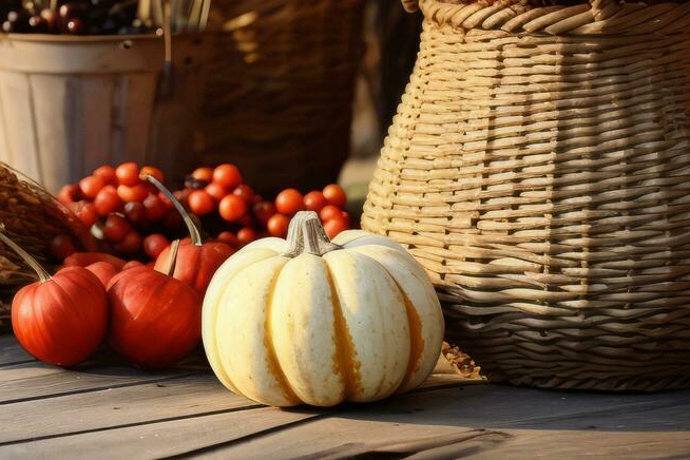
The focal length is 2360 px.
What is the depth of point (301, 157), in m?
1.465
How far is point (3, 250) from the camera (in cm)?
122.2
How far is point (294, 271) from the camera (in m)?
1.065
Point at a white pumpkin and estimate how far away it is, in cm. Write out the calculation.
Location: (322, 318)
Edges: (200, 324), (439, 318)
Size in the image = sqrt((439 - 200)^2 + (324 - 318)^2) = 239 px
Real size ≈ 10.7 cm
Distance from the camera = focal length * real size / size in the image = 2360 * 10.7 / 239 = 105.7 cm
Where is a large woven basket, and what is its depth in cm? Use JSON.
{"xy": [588, 186], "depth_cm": 107.1}
